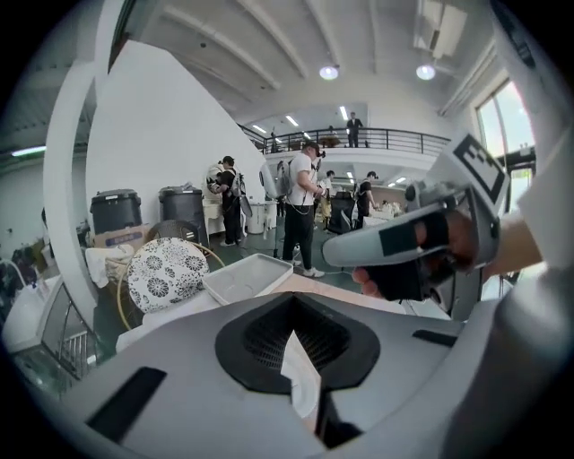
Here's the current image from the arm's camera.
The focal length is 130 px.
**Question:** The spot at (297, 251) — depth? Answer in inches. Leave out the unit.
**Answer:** 93.2

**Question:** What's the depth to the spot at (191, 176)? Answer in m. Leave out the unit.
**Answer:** 2.045

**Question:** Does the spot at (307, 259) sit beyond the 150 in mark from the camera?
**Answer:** No

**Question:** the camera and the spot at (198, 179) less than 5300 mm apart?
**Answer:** Yes

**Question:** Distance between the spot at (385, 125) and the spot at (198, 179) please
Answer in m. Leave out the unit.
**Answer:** 6.197

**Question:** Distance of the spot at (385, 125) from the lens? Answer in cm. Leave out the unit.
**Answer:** 368.5

